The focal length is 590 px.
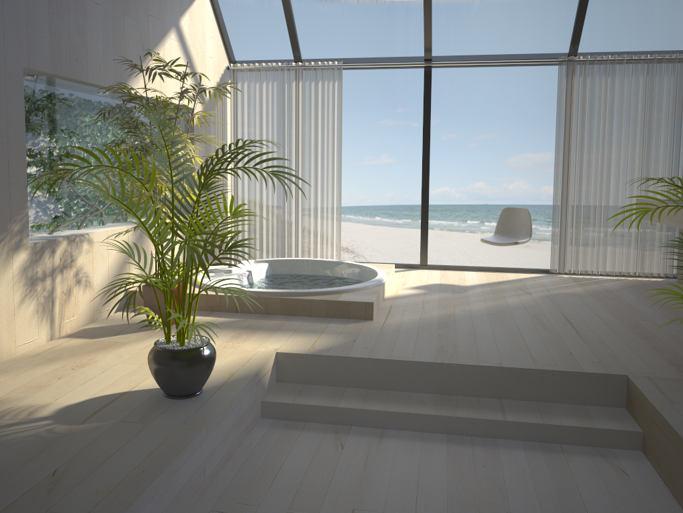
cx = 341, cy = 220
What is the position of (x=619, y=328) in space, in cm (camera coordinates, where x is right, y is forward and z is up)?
(182, 386, -70)

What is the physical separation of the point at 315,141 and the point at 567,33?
449 inches

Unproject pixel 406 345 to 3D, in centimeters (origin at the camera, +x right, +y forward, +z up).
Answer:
(38, 345, -72)

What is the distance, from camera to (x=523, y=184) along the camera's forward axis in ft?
51.3

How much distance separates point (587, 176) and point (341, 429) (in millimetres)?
3898

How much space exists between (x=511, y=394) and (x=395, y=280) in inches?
95.2

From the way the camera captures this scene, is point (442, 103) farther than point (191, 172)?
Yes

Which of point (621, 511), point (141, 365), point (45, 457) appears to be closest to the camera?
point (45, 457)

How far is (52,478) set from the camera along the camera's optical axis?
1.94m

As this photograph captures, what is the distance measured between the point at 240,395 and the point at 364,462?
0.64 metres

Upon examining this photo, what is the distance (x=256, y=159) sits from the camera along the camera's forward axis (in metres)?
6.19

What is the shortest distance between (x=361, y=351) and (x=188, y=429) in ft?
4.04

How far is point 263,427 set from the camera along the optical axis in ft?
9.66

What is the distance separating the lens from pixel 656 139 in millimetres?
5514

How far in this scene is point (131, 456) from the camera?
2.09 m

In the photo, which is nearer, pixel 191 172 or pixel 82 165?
pixel 191 172

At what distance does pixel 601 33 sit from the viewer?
14.7 m

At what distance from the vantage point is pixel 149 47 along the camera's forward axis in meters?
4.56

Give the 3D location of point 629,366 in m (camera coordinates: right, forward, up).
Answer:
(1.52, 3.11, -0.76)

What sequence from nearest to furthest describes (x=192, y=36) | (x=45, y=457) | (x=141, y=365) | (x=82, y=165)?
(x=45, y=457) < (x=141, y=365) < (x=82, y=165) < (x=192, y=36)

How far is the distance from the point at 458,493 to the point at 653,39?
14.9m

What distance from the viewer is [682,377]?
2954mm

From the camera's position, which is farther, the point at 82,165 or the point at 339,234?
the point at 339,234
